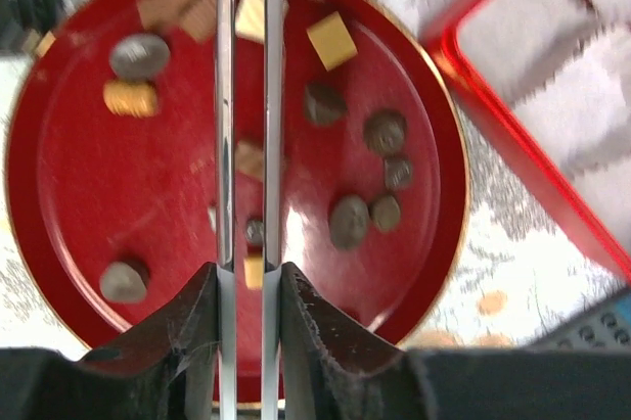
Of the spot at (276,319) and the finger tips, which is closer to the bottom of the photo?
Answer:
the spot at (276,319)
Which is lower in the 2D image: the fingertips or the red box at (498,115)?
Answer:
the fingertips
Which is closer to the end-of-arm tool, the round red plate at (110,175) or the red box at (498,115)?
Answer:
the red box
